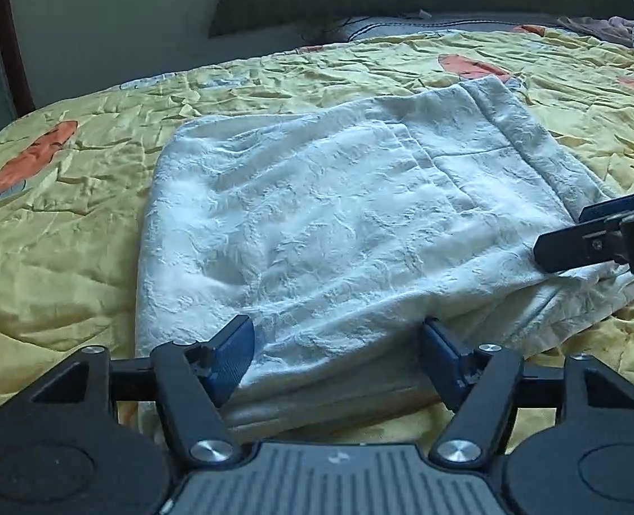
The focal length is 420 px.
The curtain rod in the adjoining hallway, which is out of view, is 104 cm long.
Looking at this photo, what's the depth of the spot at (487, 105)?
28.5 cm

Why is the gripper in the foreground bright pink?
It is not pink; it is dark.

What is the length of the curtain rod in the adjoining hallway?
The curtain rod in the adjoining hallway is 104 cm long.

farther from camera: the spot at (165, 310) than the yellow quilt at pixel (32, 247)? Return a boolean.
False

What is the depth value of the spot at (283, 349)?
14.1 cm

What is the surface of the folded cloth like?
The folded cloth has a pale, crinkled surface with a raised texture.

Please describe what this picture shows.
A dark robotic gripper is positioned at a folded pale cloth that lies on a yellow quilted cover with orange-red patches.

